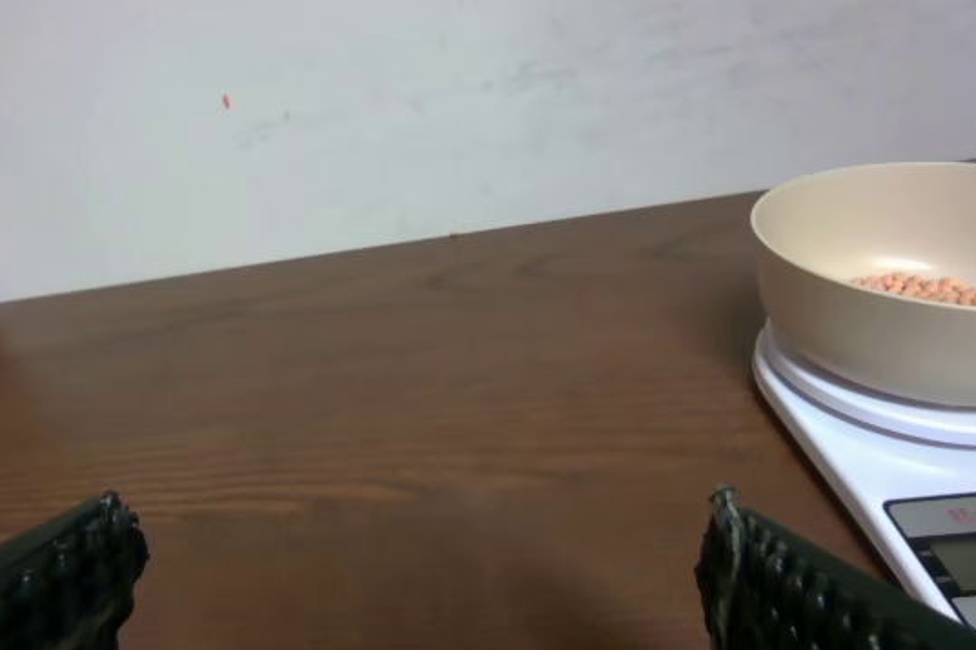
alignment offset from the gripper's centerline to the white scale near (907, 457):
right: 217mm, then down: 95mm
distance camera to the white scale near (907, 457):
262mm
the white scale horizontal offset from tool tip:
right: 217mm
